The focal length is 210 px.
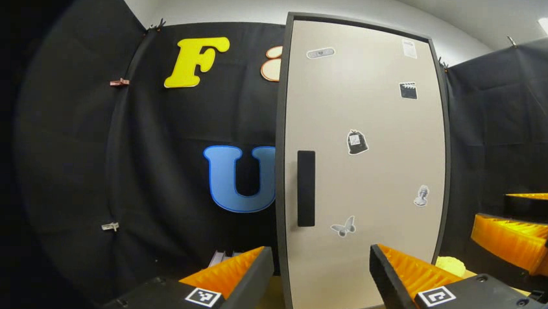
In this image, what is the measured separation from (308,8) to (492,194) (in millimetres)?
1817

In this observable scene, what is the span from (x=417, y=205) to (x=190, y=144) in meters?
0.829

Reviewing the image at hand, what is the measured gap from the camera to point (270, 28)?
0.922m

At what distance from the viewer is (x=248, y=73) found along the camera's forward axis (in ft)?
2.898

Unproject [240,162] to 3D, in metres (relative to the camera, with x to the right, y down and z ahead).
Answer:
(-0.139, 0.038, 0.841)

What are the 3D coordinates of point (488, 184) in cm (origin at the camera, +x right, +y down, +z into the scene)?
(133.0, 23.6, 77.4)

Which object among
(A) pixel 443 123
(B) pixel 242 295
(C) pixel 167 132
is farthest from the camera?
(C) pixel 167 132

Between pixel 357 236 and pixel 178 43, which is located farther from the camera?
pixel 178 43

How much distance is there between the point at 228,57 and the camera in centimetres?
88.1

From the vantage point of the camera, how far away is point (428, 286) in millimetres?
63

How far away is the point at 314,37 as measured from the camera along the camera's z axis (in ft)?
1.263

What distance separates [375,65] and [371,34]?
4.04 inches

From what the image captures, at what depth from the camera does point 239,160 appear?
0.841 m

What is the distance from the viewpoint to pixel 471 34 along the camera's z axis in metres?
1.110

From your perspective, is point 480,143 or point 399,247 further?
point 480,143

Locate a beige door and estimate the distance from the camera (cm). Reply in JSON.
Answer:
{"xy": [360, 173], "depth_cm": 35.9}

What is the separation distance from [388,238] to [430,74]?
1.426 ft

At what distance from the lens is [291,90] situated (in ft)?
1.252
